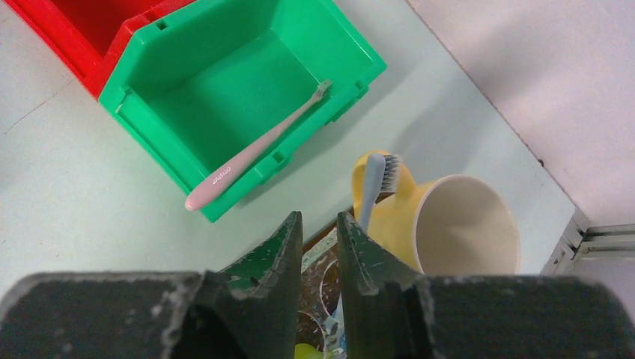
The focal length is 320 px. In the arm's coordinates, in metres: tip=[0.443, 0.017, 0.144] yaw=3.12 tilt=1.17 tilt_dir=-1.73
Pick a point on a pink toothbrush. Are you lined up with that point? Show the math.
Pink toothbrush: pixel (225, 175)
Going straight down, the gripper lands at: (270, 241)
Error right in the picture ≈ -0.042 m
Error up in the picture ≈ 0.040 m
Picture right, in the arm's axes = (cos(yaw), sin(yaw)) = (cos(3.12), sin(3.12)) = (-1.000, 0.022)
Picture up, in the arm's axes = (-sin(yaw), cos(yaw)) = (-0.022, -1.000)
Move = error right × picture right + error up × picture up = -0.042 × (-1.000, 0.022) + 0.040 × (-0.022, -1.000) = (0.041, -0.041) m
Goal = tip + move = (0.443, 0.017) + (0.041, -0.041) = (0.484, -0.024) m
Distance to move = √(0.041² + (-0.041)²) = 0.058 m
Lined up (within 0.02 m)? 0.058 ≥ 0.02, so no
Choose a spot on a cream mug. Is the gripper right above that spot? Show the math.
Cream mug: pixel (444, 226)
Going straight down, the gripper lands at: (270, 241)
Error right in the picture ≈ 0.115 m
Error up in the picture ≈ 0.008 m
Picture right, in the arm's axes = (cos(yaw), sin(yaw)) = (cos(3.12), sin(3.12)) = (-1.000, 0.022)
Picture up, in the arm's axes = (-sin(yaw), cos(yaw)) = (-0.022, -1.000)
Move = error right × picture right + error up × picture up = 0.115 × (-1.000, 0.022) + 0.008 × (-0.022, -1.000) = (-0.115, -0.005) m
Goal = tip + move = (0.443, 0.017) + (-0.115, -0.005) = (0.328, 0.012) m
Distance to move = √((-0.115)² + (-0.005)²) = 0.115 m
Lined up (within 0.02 m)? 0.115 ≥ 0.02, so no
